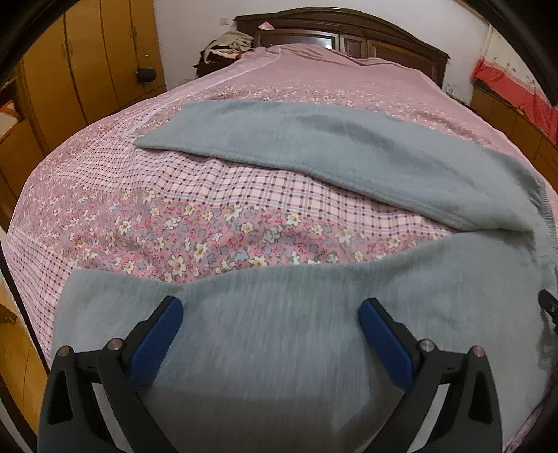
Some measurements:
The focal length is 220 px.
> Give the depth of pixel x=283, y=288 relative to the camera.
0.103 m
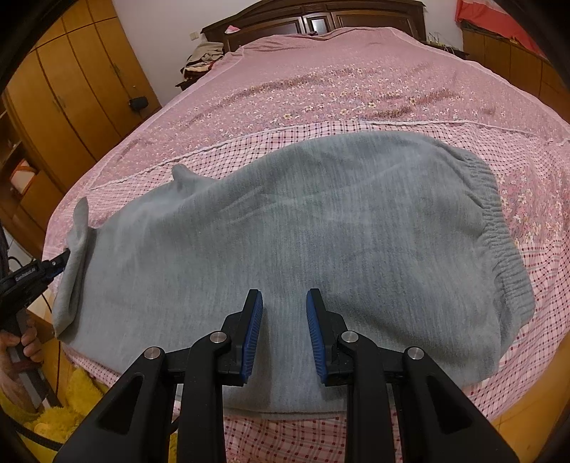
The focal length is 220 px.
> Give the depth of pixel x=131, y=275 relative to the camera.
0.172 m
